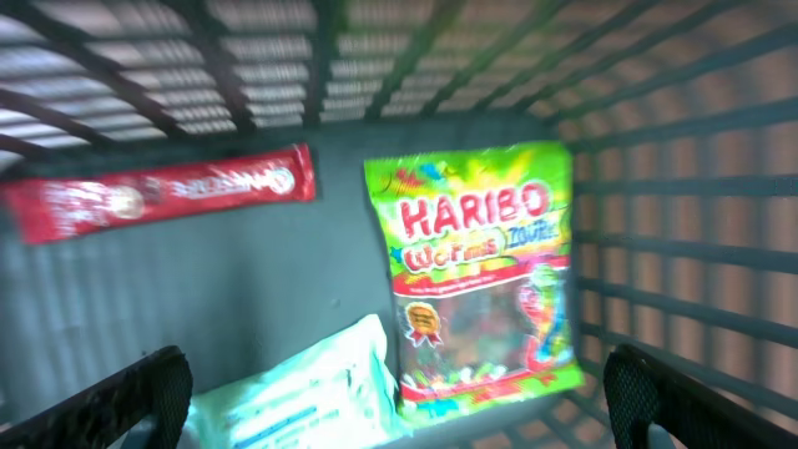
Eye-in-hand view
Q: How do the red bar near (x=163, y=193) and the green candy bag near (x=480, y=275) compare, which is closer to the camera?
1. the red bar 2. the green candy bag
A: 1. the red bar
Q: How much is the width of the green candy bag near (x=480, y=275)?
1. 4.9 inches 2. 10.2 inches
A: 1. 4.9 inches
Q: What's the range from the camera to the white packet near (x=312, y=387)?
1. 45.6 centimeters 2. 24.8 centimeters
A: 2. 24.8 centimeters
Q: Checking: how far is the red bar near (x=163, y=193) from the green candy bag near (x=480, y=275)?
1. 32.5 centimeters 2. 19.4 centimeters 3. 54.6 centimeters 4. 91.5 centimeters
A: 2. 19.4 centimeters
